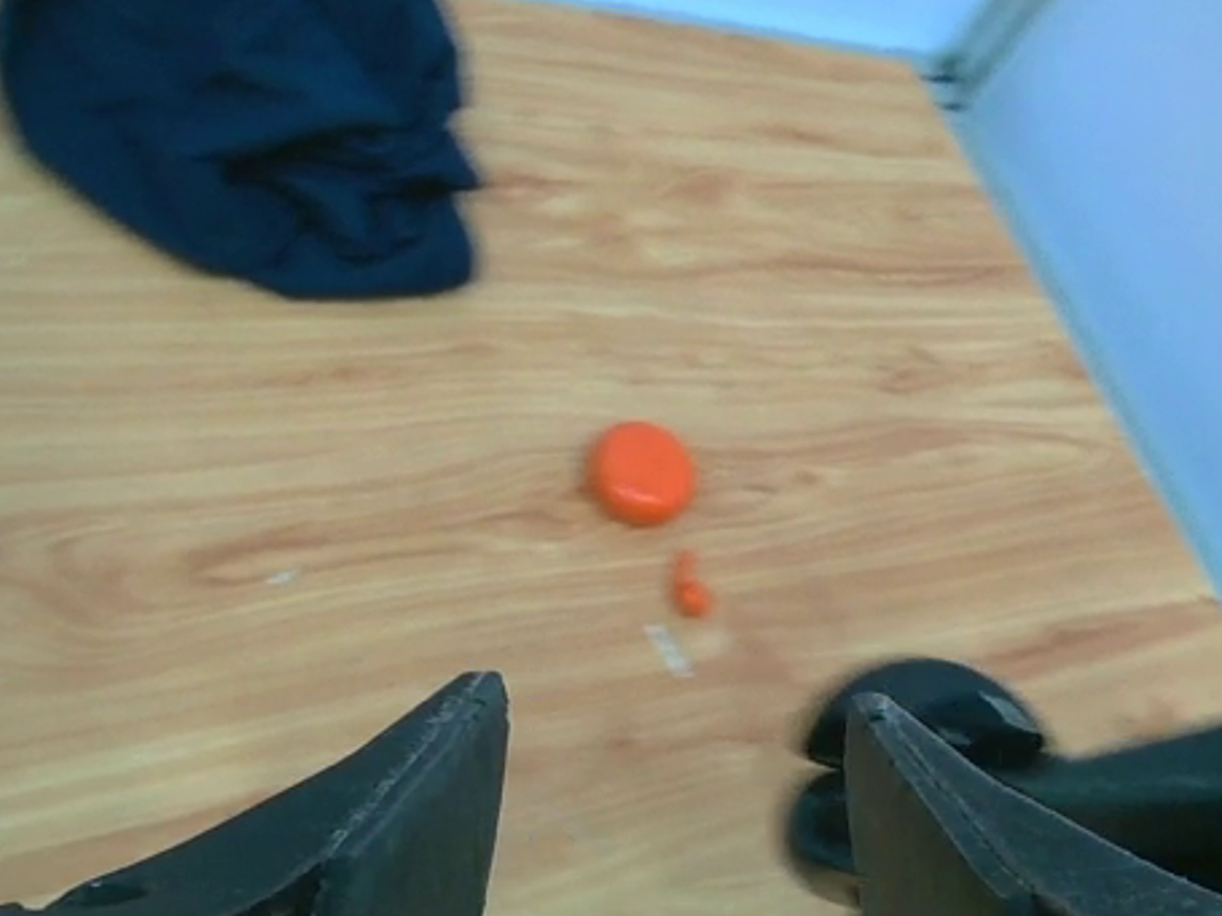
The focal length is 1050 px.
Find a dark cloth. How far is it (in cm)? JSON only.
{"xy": [243, 89], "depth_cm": 41.2}
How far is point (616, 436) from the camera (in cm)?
46.1
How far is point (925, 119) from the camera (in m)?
0.746
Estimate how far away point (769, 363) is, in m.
0.554
